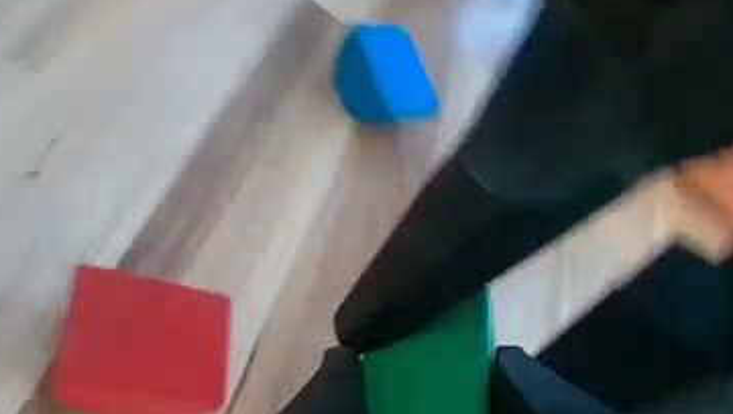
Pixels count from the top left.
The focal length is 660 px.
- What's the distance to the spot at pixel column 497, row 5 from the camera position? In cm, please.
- about 37.4 cm
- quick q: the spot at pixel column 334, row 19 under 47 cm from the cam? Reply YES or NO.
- YES
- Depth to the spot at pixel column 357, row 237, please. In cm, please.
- about 23.1 cm
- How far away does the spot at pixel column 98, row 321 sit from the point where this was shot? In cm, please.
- about 14.7 cm
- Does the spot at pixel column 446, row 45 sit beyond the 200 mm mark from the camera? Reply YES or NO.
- YES
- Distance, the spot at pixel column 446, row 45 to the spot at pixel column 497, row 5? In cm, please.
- about 7.0 cm
